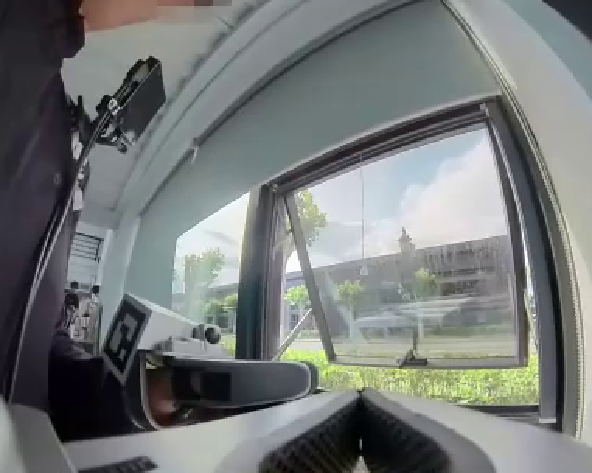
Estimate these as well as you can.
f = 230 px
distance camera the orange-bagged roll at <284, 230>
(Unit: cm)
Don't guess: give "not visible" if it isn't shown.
not visible

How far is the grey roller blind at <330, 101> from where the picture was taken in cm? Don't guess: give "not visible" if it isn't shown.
82.6cm

